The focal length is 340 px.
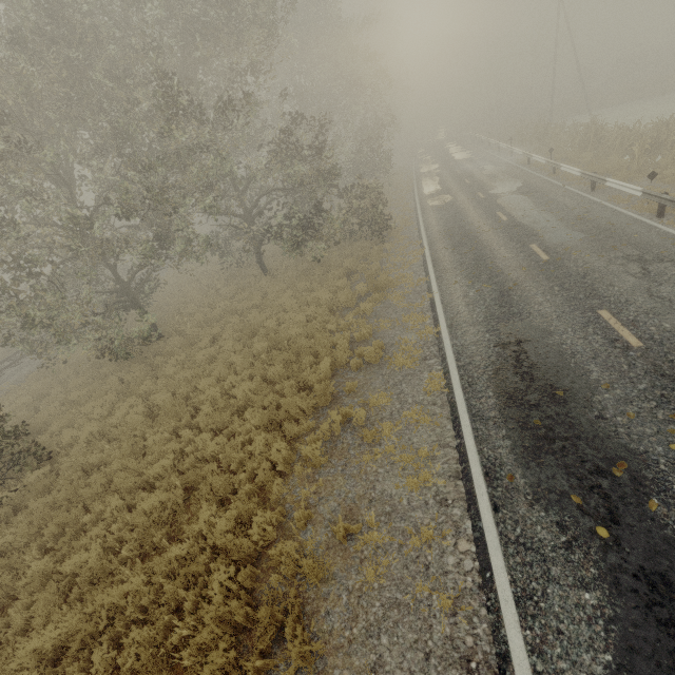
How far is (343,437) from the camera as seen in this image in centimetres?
761

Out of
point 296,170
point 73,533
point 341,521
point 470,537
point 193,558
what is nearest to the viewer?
point 470,537

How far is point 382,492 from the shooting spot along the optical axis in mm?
6191

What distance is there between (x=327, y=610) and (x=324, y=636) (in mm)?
299

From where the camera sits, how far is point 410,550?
5.19 meters

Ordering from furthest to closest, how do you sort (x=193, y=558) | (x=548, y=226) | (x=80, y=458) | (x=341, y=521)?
(x=548, y=226) → (x=80, y=458) → (x=193, y=558) → (x=341, y=521)

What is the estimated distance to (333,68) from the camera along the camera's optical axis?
81.8ft

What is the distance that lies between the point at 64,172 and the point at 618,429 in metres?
18.4

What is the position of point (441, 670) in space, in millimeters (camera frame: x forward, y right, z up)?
(4023, 1238, -3967)

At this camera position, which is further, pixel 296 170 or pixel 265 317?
pixel 296 170

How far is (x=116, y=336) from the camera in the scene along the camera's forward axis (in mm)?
12867

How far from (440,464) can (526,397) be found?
224cm

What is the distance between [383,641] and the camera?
440 centimetres

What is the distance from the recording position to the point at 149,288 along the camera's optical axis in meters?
17.4

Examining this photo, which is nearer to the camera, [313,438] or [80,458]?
[313,438]

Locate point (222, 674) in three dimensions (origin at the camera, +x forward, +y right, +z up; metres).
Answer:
(4.43, -1.51, -4.42)

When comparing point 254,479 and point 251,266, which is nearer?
point 254,479

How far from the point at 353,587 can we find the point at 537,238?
1288 centimetres

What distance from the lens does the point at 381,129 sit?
3008 cm

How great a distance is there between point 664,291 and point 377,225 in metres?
12.5

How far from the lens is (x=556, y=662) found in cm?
368

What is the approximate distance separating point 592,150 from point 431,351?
832 inches
